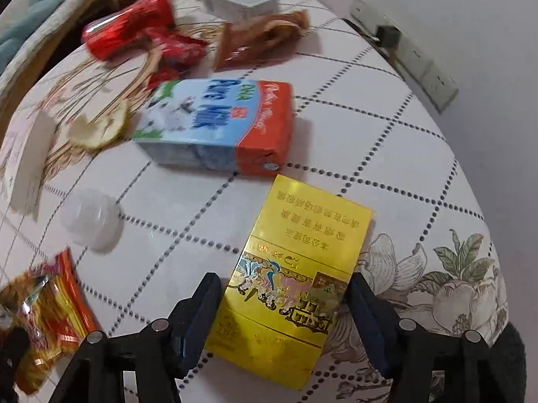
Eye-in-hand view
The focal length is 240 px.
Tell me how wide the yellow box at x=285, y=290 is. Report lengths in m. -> 0.049m
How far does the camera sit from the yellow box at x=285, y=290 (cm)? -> 10.1cm
